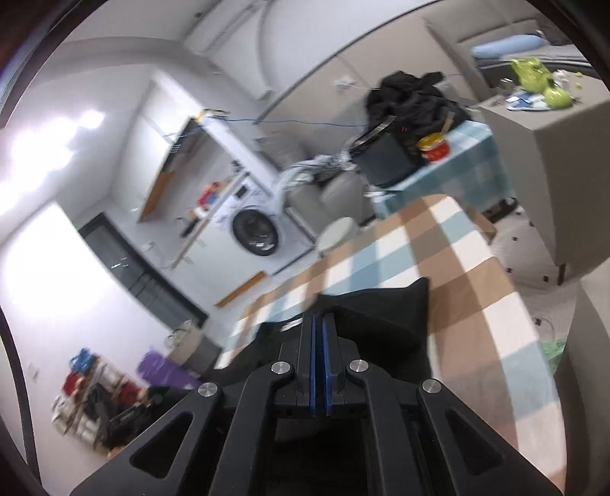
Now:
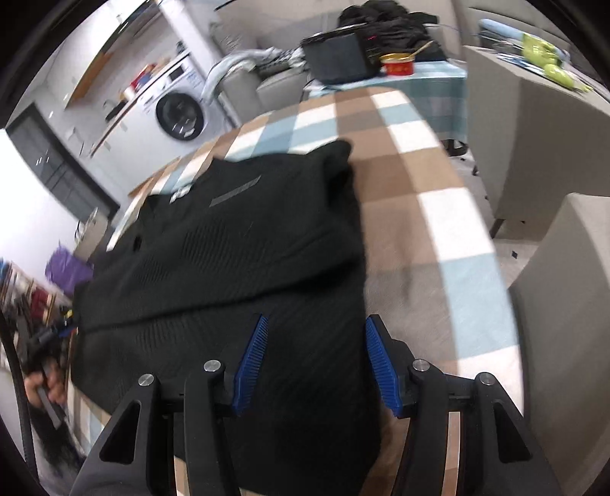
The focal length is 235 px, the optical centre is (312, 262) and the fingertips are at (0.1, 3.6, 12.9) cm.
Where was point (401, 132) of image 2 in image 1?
[462, 249]
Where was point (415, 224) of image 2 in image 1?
[482, 334]
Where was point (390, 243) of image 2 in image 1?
[468, 353]
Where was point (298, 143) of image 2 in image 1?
[386, 274]
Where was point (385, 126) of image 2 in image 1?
[449, 245]
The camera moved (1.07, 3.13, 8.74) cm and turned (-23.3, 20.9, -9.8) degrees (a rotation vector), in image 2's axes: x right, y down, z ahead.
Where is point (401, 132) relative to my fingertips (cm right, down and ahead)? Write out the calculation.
Same point in image 1: (462, 249)
Lens distortion: too large to triangulate
Depth by eye ≈ 21.0 cm
Right of the camera ≈ 9.5 cm
Down from the camera ≈ -13.8 cm
Offset = (right, down, depth) − fingertips = (9.5, -13.8, 21.0) − (0.1, 3.6, 12.9) = (9.4, -17.4, 8.1) cm
Would closing now pinch that exact spot? no
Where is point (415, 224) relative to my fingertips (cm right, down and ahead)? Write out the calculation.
Same point in image 1: (482, 334)
Lens distortion: too large to triangulate
Depth by eye ≈ 14.5 cm
Right of the camera ≈ 6.9 cm
Down from the camera ≈ -2.6 cm
Offset = (right, down, depth) − fingertips = (6.9, -2.6, 14.5) − (0.1, 3.6, 12.9) = (6.8, -6.2, 1.6) cm
Would closing now pinch that exact spot? no
